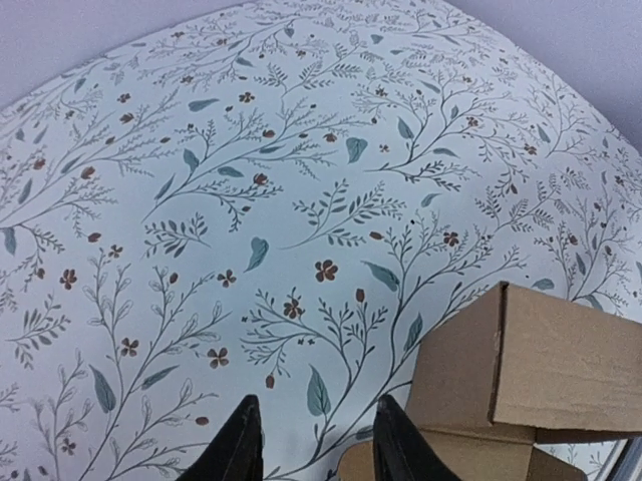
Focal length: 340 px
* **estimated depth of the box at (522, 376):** 109 mm
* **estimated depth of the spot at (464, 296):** 235 mm
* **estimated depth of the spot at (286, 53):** 370 mm
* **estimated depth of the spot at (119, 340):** 198 mm
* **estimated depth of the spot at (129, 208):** 248 mm
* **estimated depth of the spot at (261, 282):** 229 mm
